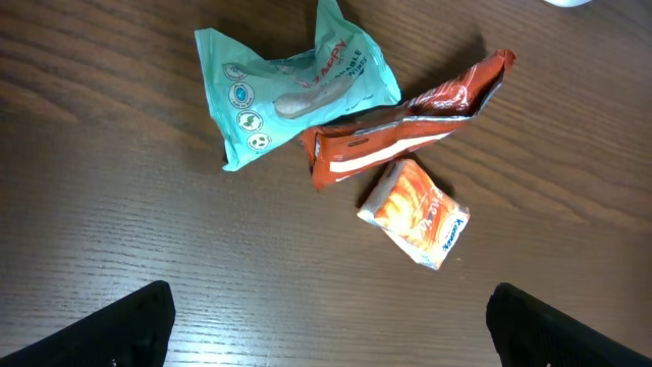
Gripper pointing at the red-brown sachet with under 2 cm of offset from its axis? Answer yes or no. Answer: no
Gripper pointing at the small orange packet near <417, 212> with under 3.1 cm of offset from its axis? Answer yes or no. Answer: no
Gripper pointing at the teal packet near <295, 87> with under 3 cm of offset from its axis? Answer yes or no. Answer: no
Still short of the teal packet near <295, 87> after the jaws advance 5 cm straight ahead? Answer yes or no. Answer: yes
In the approach direction, what's the distance between the fingertips and the small orange packet near <417, 212> in cm? Reply in plain English. Answer: It's 12.4 cm.
6 cm forward along the gripper axis — would that still leave it short of the red-brown sachet? Answer yes or no. Answer: yes
